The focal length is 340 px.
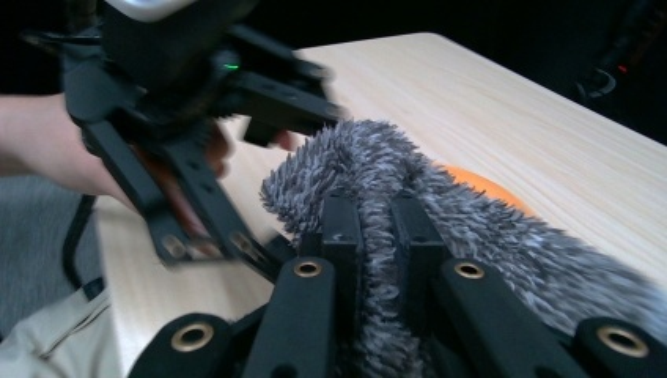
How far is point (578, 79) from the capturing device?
134.3 cm

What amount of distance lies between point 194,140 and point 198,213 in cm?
2.8

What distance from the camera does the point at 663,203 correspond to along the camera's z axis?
1.110 ft

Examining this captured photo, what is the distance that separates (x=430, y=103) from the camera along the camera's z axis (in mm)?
452

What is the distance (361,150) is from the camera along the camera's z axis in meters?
0.109

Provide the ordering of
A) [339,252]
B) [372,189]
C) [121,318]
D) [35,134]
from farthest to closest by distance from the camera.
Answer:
1. [121,318]
2. [35,134]
3. [372,189]
4. [339,252]

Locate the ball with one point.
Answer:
[479, 185]

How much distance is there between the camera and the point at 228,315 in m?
0.219

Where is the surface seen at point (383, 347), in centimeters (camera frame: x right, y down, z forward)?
(1.1, 3.4, 7.3)

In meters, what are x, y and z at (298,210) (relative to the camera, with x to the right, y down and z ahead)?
(-0.010, 0.006, 0.099)

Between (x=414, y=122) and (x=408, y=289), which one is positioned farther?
(x=414, y=122)

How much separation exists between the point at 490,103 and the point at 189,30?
451 mm

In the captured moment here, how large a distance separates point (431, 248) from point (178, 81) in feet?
0.350

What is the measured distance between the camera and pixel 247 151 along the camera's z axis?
344 millimetres

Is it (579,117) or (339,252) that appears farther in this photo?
(579,117)

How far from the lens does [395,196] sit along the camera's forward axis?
0.092 meters

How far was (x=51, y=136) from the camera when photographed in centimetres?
15.5

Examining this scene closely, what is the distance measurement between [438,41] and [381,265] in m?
0.653
